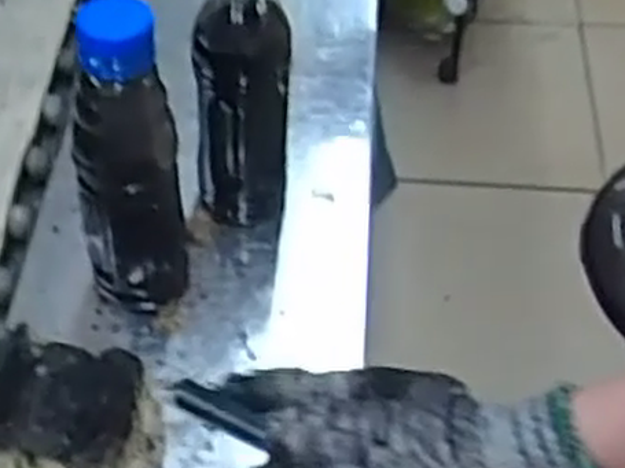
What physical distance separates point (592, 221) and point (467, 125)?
317mm

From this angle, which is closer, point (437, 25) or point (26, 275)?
point (26, 275)

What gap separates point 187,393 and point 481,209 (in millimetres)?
1132

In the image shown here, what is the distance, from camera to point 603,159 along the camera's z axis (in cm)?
189.1

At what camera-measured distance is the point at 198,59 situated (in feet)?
1.943

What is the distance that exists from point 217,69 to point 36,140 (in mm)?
239

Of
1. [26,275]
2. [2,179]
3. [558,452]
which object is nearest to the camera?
[558,452]

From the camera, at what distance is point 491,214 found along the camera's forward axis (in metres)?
1.626

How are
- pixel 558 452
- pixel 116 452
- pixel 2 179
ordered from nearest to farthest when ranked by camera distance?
pixel 558 452 < pixel 116 452 < pixel 2 179

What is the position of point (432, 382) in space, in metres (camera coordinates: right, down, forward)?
(0.052, 0.067, 0.494)

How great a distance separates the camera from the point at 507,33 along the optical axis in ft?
6.122

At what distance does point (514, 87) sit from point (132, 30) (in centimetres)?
145.5

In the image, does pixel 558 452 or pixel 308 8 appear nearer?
pixel 558 452

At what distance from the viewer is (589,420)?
47.3 centimetres

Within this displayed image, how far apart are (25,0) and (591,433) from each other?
2.038ft

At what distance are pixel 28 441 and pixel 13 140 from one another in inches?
12.58

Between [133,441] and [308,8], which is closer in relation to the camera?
[133,441]

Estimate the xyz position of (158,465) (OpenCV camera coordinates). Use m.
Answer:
(-0.088, 0.131, 0.583)

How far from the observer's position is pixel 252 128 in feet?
2.105

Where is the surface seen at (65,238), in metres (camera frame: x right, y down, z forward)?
(-0.170, 0.003, 0.690)

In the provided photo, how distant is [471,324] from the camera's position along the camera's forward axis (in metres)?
1.587

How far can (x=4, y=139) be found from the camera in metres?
0.777

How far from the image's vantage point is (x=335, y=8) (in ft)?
2.810
